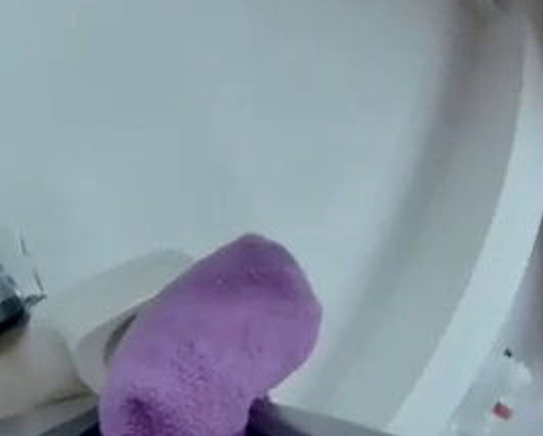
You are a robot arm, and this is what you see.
What depth does the camera see pixel (x=367, y=272) at?
(1) 68.7 cm
(2) 107.6 cm
Answer: 2
Check whether the distance from the camera to pixel (x=87, y=179) exceeds 78 cm.
(1) No
(2) Yes
Answer: 1
Give me the depth of pixel (x=202, y=64).
(1) 69.5 cm
(2) 35.7 cm
Answer: 1
For pixel (x=124, y=237) and pixel (x=338, y=27), which is farther from the camera?
(1) pixel (x=338, y=27)
(2) pixel (x=124, y=237)
Answer: 1
